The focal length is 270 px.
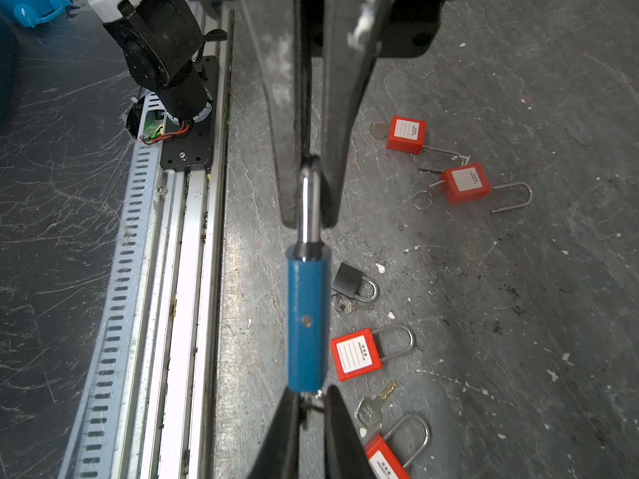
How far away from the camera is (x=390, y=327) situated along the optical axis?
1.007 ft

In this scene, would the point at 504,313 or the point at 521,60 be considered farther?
the point at 521,60

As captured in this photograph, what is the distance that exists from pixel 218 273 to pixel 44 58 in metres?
0.501

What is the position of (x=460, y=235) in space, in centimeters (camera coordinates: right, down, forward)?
(17.1, -0.5, 34.2)

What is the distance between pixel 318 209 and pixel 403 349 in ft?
0.876

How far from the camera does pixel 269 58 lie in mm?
73

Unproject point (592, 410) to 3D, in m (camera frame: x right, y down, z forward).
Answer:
(0.269, 0.157, 0.279)

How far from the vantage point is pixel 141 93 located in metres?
0.428

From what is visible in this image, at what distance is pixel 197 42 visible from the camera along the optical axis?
332 mm

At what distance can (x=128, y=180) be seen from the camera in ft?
1.241

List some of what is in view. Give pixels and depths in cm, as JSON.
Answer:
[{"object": "small metal key", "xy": [315, 403], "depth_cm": 8.0}]

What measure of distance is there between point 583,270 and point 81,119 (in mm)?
710

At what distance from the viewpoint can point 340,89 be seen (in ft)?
0.247

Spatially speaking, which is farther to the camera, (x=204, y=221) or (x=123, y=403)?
(x=204, y=221)

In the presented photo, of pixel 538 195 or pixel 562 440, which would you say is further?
pixel 538 195

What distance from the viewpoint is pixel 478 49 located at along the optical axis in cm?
44.6

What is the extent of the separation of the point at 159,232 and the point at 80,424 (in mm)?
207

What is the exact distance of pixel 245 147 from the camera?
1.295ft
